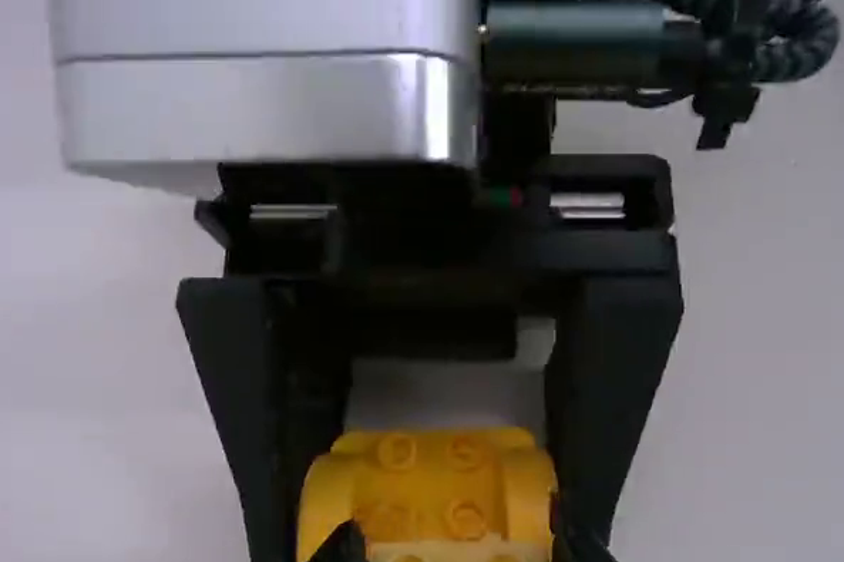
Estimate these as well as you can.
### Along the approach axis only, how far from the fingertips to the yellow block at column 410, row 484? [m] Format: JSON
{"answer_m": 0.024}

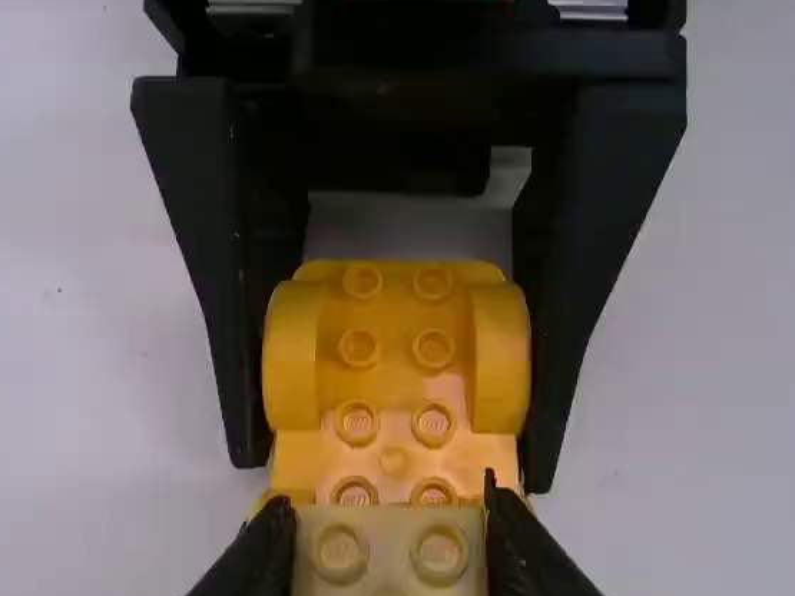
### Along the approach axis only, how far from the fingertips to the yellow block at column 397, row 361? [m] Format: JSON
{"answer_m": 0.035}

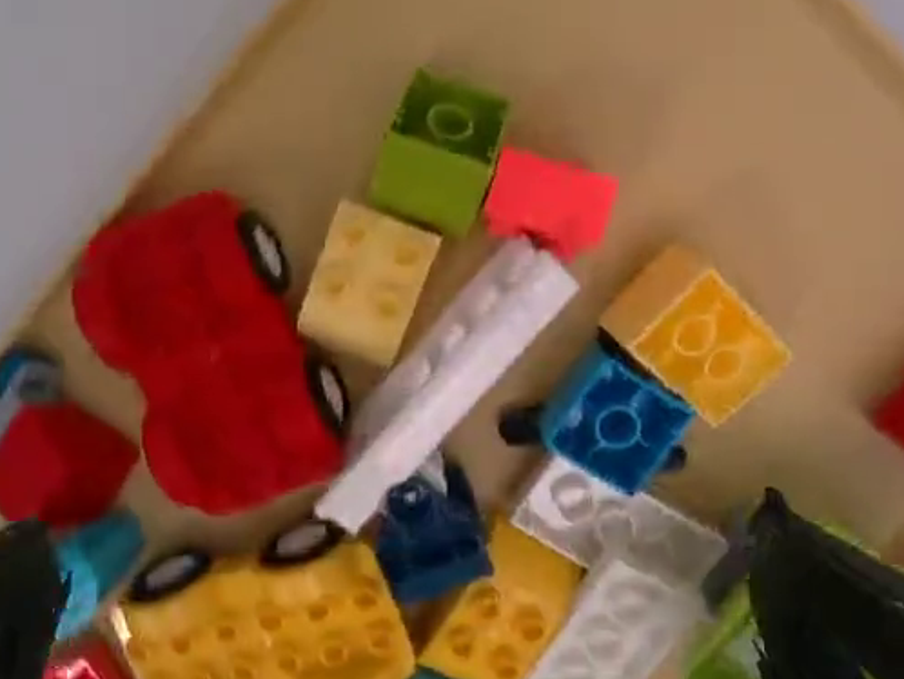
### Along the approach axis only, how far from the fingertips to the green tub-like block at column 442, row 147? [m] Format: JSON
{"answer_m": 0.128}

